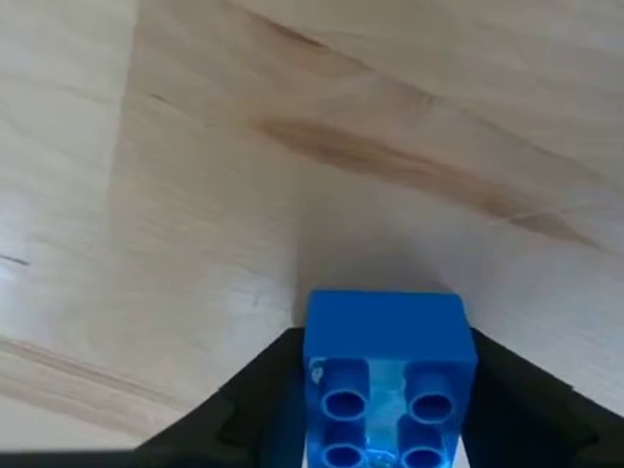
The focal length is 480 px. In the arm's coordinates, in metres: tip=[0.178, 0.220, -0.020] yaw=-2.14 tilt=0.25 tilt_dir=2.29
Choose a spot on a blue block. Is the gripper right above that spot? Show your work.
Blue block: at (388, 406)
Where the gripper would land: (384, 345)
Error right in the image: about 0.000 m
Error up in the image: about 0.005 m (as if seen from straight overhead; perspective puts the point's pixel below the landing spot)
Image right, in the arm's axes = (cos(yaw), sin(yaw)) = (cos(-2.14), sin(-2.14)) = (-0.539, -0.842)
Image up, in the arm's axes = (-sin(yaw), cos(yaw)) = (0.842, -0.539)
Move = error right * image right + error up * image up = 0.000 * (-0.539, -0.842) + 0.005 * (0.842, -0.539) = (0.004, -0.003) m
Goal = tip + move = (0.178, 0.220) + (0.004, -0.003) = (0.182, 0.217) m
Distance to move = sqrt(0.004^2 + (-0.003)^2) = 0.005 m
Lined up (within 0.02 m)? 0.005 < 0.02, so yes
